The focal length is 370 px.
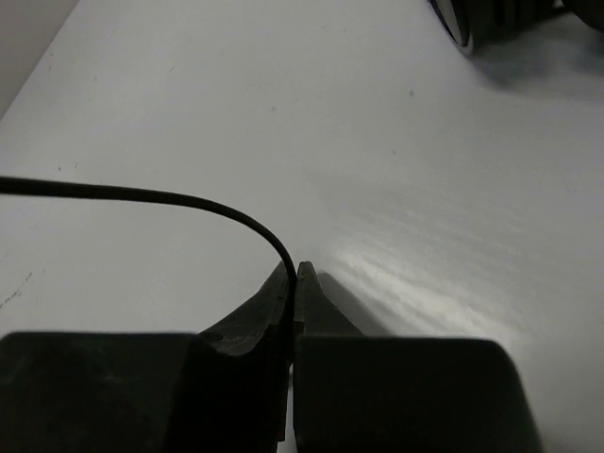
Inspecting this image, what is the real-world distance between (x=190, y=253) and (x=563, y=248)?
16.0 cm

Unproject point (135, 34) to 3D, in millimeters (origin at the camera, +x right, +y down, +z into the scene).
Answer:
(-155, -168, 324)

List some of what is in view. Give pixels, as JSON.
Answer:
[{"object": "thin black cable", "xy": [189, 200]}]

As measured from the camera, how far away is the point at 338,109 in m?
0.175

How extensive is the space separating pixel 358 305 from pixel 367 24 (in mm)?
140

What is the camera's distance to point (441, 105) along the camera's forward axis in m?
0.148

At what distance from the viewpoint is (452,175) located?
13.6 cm

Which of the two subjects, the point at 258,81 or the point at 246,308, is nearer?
the point at 246,308

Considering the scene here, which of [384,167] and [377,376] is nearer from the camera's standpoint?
[377,376]

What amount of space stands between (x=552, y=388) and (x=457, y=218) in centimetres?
5.7

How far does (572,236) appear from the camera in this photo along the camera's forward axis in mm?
110

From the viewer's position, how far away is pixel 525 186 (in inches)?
4.80

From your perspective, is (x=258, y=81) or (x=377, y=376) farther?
(x=258, y=81)

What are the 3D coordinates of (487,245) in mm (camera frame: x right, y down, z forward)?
(58, 7, 121)

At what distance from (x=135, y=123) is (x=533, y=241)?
0.262 metres

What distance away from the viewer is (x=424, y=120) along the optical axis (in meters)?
0.150

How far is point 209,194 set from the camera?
19.9 centimetres

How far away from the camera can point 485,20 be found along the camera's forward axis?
0.120 meters
